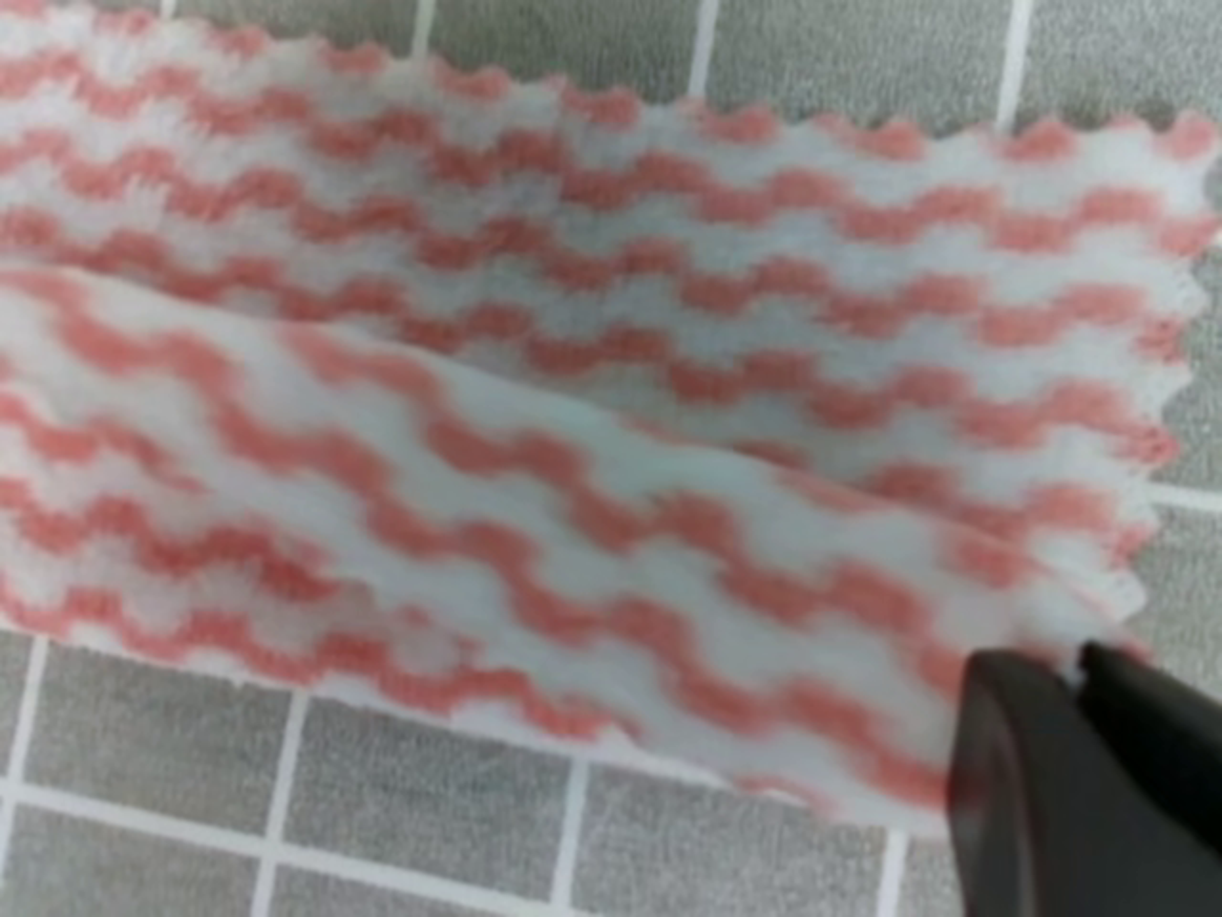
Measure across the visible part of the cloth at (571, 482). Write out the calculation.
Actual size ≈ 10.1 cm
Edges: (547, 732), (610, 93)
Size in pixels = sqrt((610 - 547)^2 + (732 - 93)^2) = 642 px
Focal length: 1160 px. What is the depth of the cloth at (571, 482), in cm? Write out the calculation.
Distance = focal length * actual size / size in pixels = 1160 * 10.1 / 642 = 18.2 cm
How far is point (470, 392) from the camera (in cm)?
16.4
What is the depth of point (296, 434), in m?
0.168
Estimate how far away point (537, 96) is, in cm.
18.8
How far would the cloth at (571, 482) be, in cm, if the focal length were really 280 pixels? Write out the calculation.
Distance = focal length * actual size / size in pixels = 280 * 10.1 / 642 = 4.4 cm
